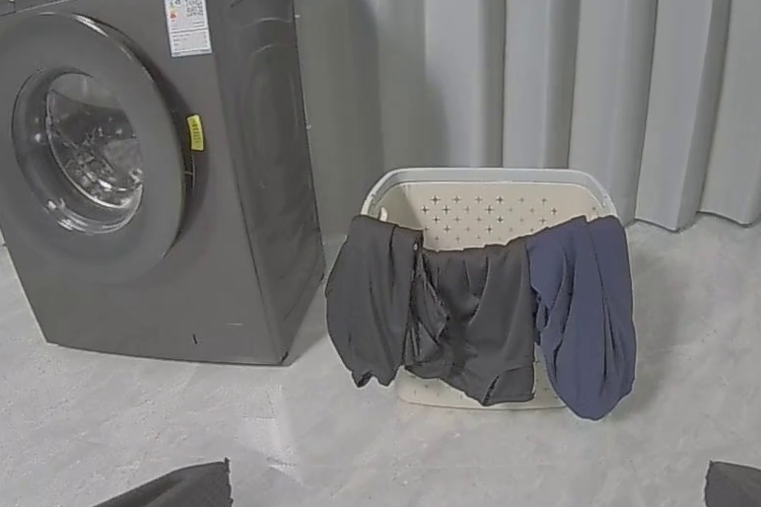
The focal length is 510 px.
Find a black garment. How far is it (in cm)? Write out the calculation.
Position in the image: (451, 319)
Edge pixels: (326, 295), (533, 326)
Size in the image = sqrt((533 - 326)**2 + (326 - 295)**2) = 209 px
Real size ~ 30.4 cm
Distance from the camera = focal length * real size / size in the image = 510 * 30.4 / 209 = 74.2 cm
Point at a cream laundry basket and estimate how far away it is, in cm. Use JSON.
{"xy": [465, 208], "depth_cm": 95.5}
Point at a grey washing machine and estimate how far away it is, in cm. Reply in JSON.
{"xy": [123, 50], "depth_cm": 64.3}
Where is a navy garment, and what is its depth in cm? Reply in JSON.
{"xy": [577, 260], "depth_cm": 67.4}
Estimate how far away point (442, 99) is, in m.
1.327
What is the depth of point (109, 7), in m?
0.659
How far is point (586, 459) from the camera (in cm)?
74.4
